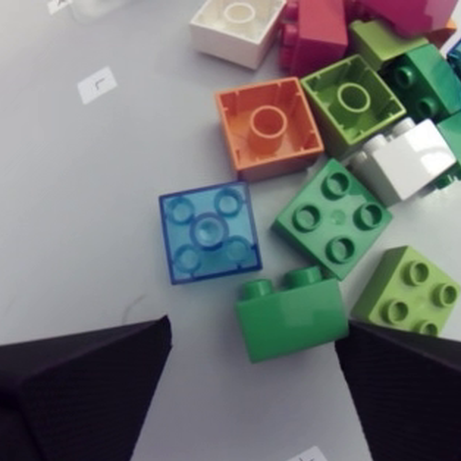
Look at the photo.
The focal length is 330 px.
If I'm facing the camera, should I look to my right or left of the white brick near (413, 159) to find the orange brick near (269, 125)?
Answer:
right
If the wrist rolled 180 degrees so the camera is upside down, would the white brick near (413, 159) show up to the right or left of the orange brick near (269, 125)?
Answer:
left
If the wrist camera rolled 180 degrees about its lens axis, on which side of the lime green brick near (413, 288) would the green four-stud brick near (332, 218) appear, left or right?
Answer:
right
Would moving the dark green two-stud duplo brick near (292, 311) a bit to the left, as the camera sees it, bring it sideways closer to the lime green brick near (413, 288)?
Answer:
no
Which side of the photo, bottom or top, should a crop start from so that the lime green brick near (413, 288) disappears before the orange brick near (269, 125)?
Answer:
bottom
